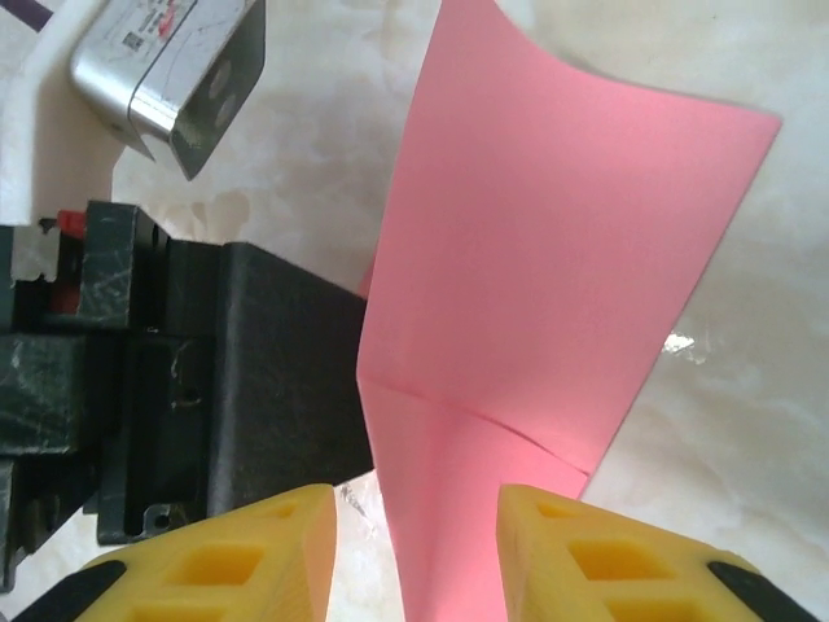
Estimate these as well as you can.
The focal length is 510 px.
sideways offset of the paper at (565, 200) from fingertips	4.1 cm right
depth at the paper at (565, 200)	14.1 cm
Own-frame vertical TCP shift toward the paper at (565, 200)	up
